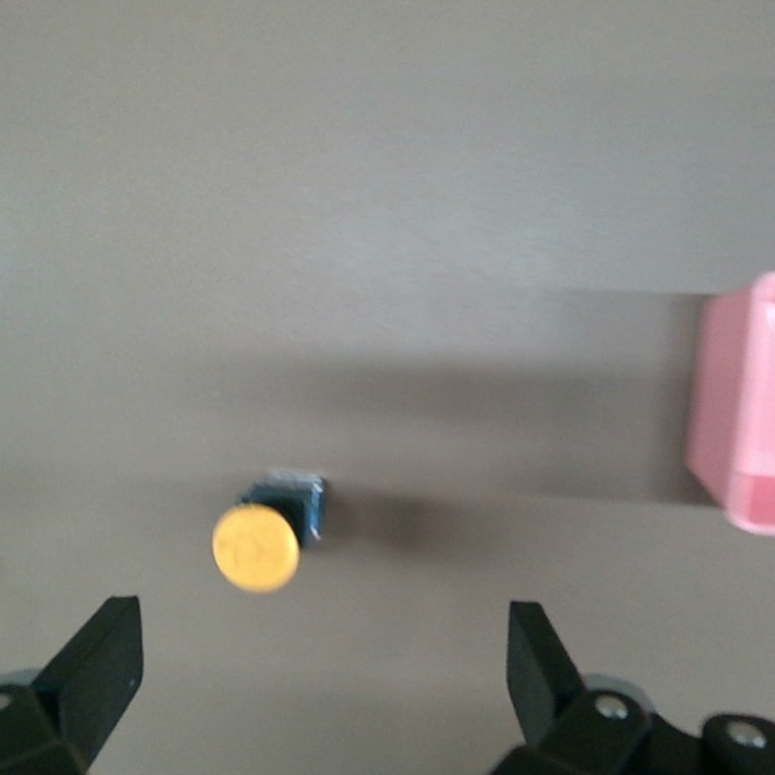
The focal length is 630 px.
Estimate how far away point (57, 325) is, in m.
0.357
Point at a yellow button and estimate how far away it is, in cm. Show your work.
Position in the image: (255, 540)
Opposite edges: (256, 504), (256, 591)
Size in the image = 591 − 504 = 87 px
Physical size ≈ 4.0 cm
Depth = focal length × physical size / size in the image = 630 × 4.0 / 87 = 29.0 cm
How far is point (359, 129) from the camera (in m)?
0.327
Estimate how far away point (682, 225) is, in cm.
31.6
